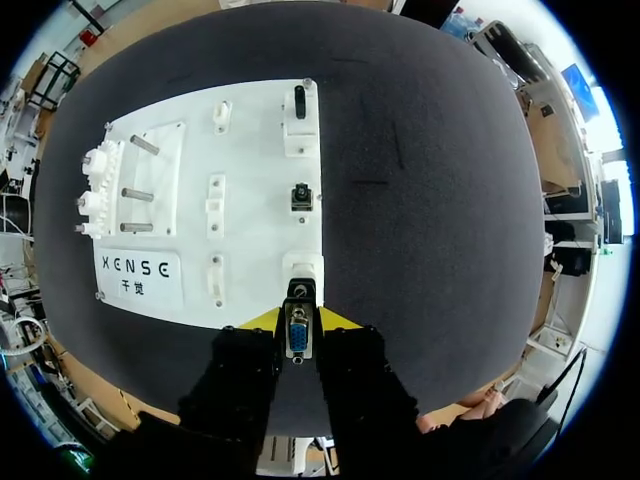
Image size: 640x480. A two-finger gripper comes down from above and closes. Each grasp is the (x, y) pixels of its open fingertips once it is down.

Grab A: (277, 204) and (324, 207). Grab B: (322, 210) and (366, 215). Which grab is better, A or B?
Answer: A

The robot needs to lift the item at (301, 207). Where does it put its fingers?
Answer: [[278, 199], [324, 201]]

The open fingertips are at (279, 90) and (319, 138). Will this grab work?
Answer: Yes

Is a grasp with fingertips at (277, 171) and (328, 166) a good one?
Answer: No

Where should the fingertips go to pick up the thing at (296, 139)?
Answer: [[273, 114], [326, 112]]

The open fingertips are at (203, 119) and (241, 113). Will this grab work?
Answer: Yes

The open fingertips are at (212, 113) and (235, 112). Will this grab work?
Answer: Yes

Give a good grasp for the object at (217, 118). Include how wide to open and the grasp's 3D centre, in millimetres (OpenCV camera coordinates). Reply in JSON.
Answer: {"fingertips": [[208, 114], [239, 113]], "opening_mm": 34, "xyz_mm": [-84, -119, 174]}

